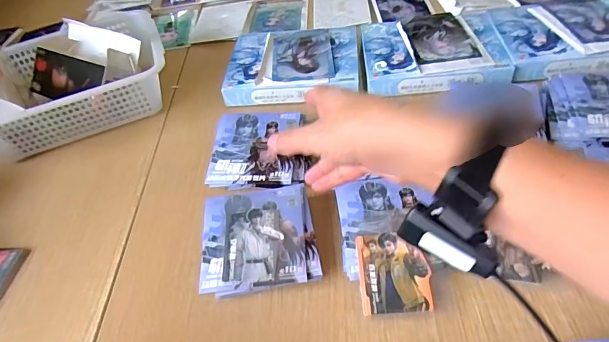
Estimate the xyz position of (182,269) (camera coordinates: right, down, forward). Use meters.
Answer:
(-0.160, 0.129, 0.564)

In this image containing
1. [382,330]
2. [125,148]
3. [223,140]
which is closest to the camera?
[382,330]

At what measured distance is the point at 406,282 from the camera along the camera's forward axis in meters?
0.496

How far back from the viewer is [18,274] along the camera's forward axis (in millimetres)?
583

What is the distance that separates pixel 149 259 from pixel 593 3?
2.979ft

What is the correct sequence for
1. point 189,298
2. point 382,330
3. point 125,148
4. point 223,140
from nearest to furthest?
point 382,330 < point 189,298 < point 223,140 < point 125,148

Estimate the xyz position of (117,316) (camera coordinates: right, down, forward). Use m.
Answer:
(-0.230, 0.180, 0.532)

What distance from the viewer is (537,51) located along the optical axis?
0.732 m

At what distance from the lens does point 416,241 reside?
0.319m

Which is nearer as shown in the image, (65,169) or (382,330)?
(382,330)

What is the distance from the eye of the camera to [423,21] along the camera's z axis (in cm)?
84.5

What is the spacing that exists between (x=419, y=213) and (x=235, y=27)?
31.10 inches

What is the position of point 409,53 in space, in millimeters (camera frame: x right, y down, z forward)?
(186, -209, 768)

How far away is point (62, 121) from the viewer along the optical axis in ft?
2.381

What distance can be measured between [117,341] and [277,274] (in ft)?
0.669

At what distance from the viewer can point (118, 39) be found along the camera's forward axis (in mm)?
762

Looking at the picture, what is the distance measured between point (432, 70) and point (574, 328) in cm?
44.1

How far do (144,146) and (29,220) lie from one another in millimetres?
203

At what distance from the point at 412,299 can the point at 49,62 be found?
0.727 m

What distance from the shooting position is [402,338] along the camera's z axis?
470 millimetres

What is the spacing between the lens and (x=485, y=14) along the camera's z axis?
84.8 centimetres

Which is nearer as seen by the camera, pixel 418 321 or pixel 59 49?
pixel 418 321

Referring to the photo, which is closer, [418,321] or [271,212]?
[418,321]
